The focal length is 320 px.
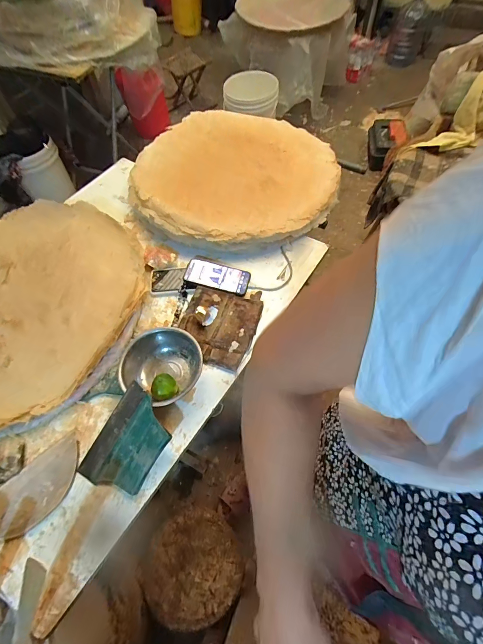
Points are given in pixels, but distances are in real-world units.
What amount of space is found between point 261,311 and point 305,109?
6.908 feet

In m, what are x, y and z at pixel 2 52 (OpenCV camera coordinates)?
(-1.105, -1.245, 1.462)

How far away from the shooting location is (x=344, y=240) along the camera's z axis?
171.6 cm

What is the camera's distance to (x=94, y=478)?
58.3cm

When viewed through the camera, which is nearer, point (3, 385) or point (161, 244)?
point (3, 385)

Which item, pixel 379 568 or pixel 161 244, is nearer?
pixel 379 568

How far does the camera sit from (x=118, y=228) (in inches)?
33.77

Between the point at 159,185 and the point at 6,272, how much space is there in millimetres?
466

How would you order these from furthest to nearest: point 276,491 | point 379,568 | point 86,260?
point 86,260 → point 379,568 → point 276,491

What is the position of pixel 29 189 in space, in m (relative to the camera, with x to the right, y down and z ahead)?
(-1.221, -0.764, 1.826)

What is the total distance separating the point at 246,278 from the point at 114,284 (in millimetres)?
328

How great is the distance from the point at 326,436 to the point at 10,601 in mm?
561

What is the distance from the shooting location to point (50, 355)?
70.4 centimetres

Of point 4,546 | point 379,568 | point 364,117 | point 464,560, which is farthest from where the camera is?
point 364,117

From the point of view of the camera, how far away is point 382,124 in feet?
6.571

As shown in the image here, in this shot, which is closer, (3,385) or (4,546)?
(4,546)

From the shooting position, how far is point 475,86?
1.001 meters

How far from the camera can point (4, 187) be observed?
1.755 m

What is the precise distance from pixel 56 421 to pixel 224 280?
18.85 inches

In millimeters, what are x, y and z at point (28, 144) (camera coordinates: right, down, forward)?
(-1159, -965, 1723)

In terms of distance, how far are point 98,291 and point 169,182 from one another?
374mm

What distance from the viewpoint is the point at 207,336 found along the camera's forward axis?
714 millimetres

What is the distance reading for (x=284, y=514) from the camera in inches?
11.48
